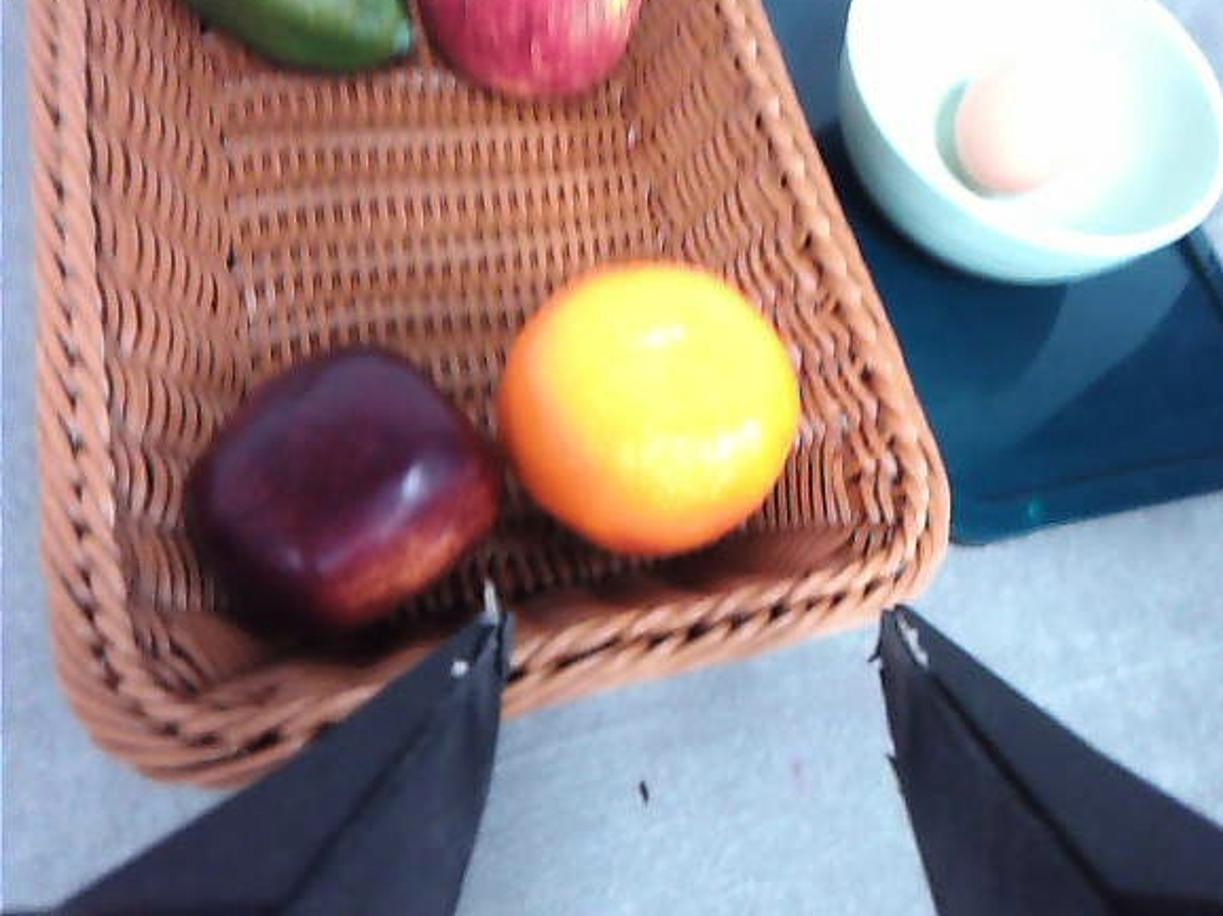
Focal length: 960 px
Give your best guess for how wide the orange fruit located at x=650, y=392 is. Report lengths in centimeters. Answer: 7.3 cm.
